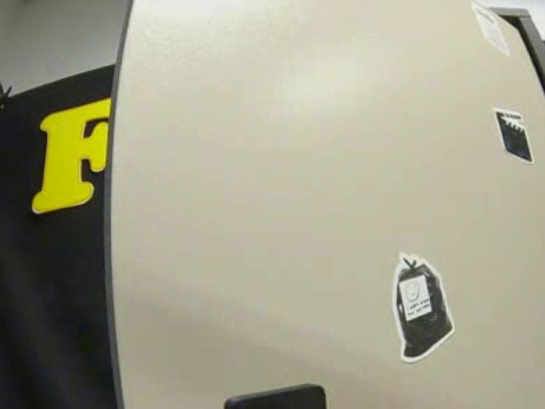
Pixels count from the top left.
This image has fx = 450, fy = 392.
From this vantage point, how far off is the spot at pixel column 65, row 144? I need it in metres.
About 0.999 m
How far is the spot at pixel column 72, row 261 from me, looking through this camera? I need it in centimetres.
About 90.0 cm
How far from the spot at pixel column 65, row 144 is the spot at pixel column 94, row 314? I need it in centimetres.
About 46.3 cm
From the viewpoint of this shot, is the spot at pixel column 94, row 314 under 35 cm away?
No
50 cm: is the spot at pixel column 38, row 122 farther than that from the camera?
Yes
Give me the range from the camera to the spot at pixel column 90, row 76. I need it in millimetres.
About 1059 mm
